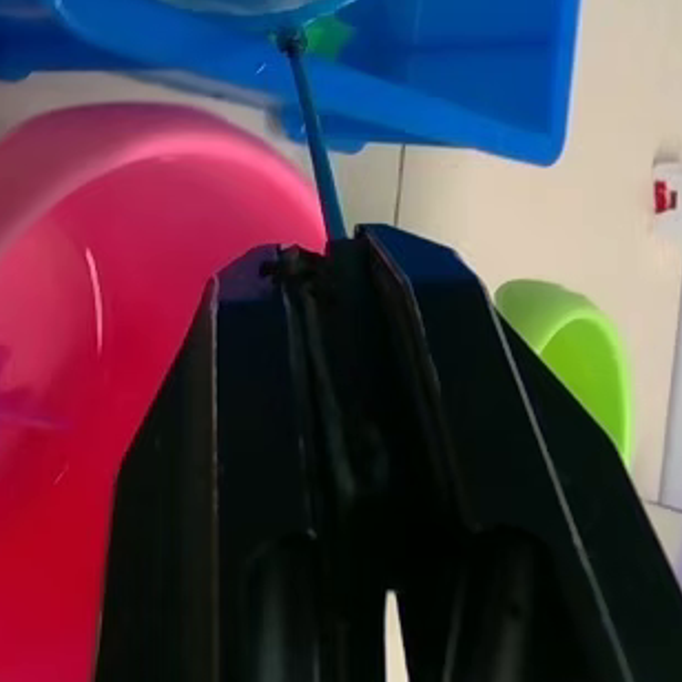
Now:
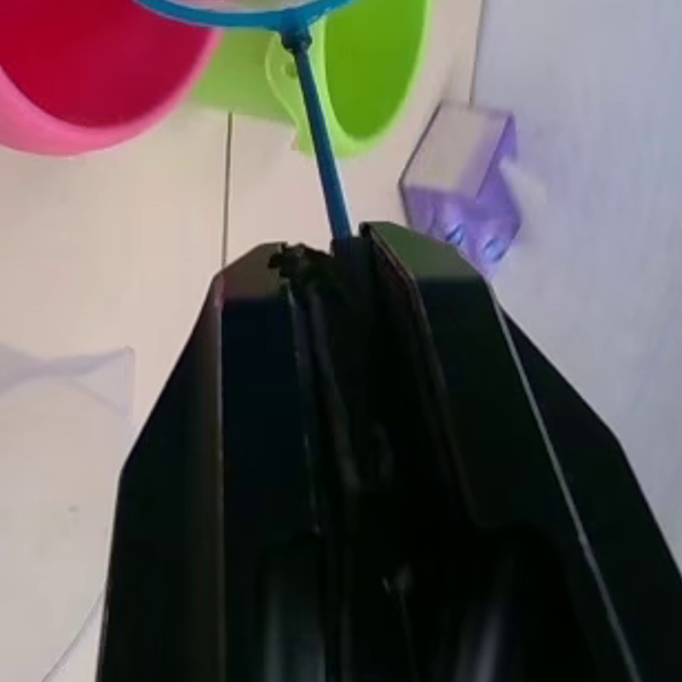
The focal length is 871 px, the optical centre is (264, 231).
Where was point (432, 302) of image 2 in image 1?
on the gripper
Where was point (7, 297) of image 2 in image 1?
out of view
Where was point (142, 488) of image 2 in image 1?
on the gripper
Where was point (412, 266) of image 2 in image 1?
on the gripper
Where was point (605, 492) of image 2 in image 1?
on the gripper
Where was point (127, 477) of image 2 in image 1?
on the gripper
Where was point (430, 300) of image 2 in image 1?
on the gripper
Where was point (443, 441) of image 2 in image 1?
on the gripper
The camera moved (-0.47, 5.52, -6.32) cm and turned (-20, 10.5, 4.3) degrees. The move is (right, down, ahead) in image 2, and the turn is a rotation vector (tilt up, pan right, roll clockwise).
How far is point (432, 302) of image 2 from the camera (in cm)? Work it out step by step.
Same point in image 1: it moves with the camera, so can't triangulate
Depth ≈ 7.0 cm
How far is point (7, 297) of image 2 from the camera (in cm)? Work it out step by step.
Same point in image 1: out of view, so can't triangulate
Depth ≈ 33.4 cm
